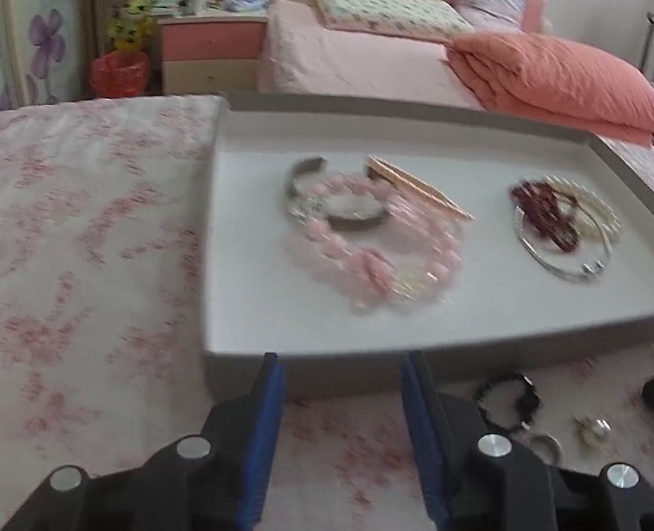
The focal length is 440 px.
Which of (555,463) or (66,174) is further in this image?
(66,174)

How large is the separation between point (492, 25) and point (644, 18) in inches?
60.55

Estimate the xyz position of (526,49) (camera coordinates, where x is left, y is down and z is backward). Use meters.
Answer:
(-0.587, -0.641, -1.076)

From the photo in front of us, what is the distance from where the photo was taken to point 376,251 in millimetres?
210

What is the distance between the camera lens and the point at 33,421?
136 millimetres

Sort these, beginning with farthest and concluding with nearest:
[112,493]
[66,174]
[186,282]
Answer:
1. [66,174]
2. [186,282]
3. [112,493]

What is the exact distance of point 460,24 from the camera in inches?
63.03

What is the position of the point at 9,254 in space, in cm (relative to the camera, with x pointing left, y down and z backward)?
(17.5, -0.5, -19.3)

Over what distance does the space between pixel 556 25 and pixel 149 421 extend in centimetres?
287.0

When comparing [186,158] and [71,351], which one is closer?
[71,351]

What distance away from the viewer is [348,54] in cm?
134.8

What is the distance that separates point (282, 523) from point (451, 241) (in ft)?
0.531

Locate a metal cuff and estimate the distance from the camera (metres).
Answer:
(338, 220), 0.231 metres

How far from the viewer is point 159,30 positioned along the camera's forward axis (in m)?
1.603

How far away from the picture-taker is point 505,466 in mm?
67

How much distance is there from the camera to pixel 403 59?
1.382 meters

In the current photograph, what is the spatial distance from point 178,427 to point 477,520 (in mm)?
119

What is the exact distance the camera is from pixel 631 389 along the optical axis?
0.593 feet
